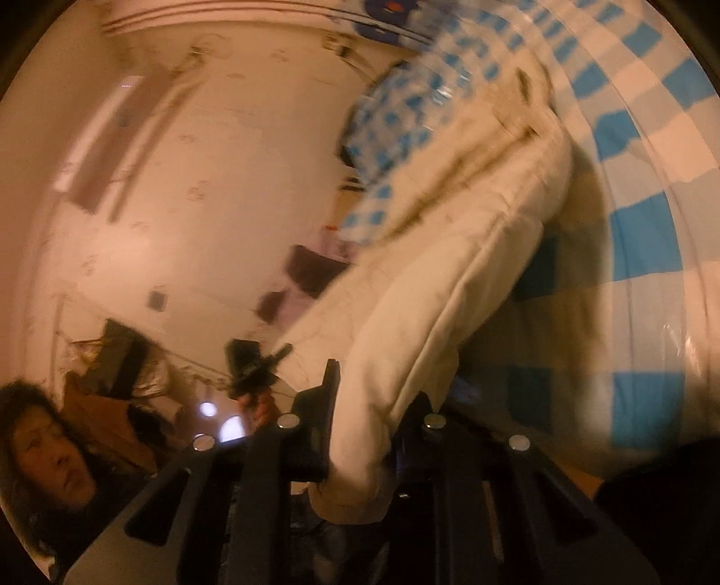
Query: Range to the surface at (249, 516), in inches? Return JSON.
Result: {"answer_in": 1.7}
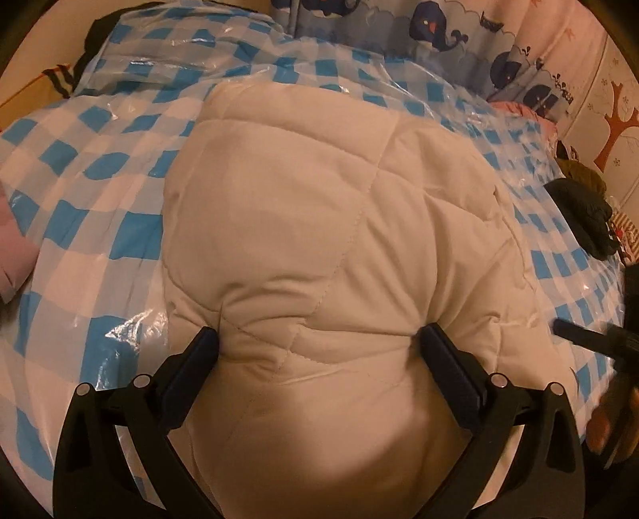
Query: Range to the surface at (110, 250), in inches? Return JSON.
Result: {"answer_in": 6.4}
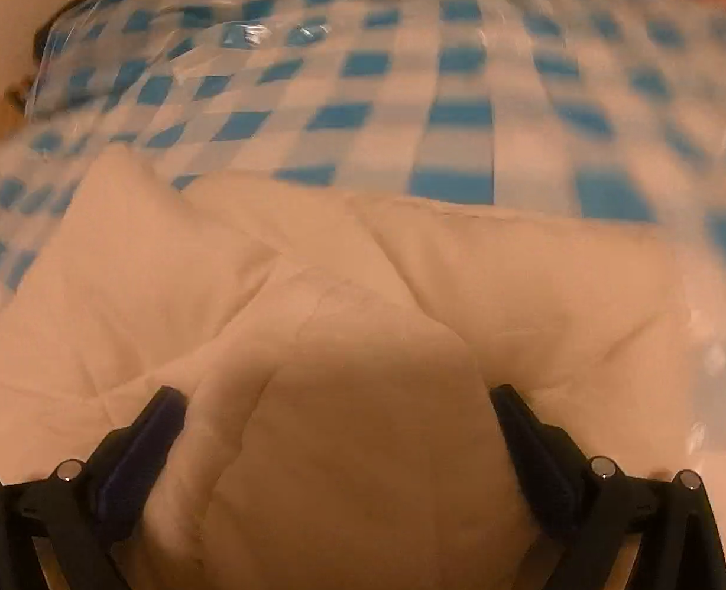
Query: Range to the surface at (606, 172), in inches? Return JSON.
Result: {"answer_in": 8.0}
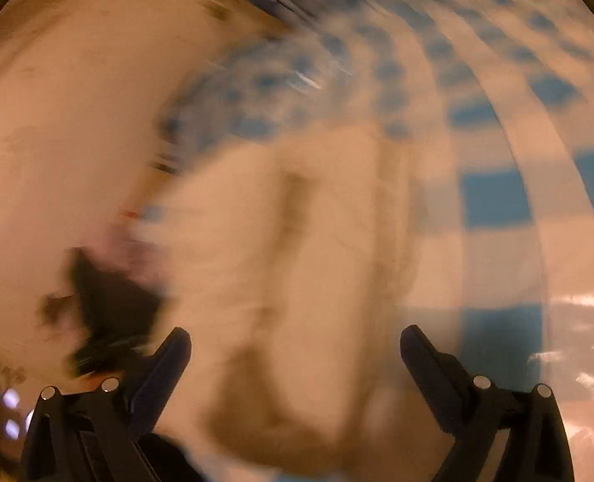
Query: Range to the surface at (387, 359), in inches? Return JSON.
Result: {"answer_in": 5.6}
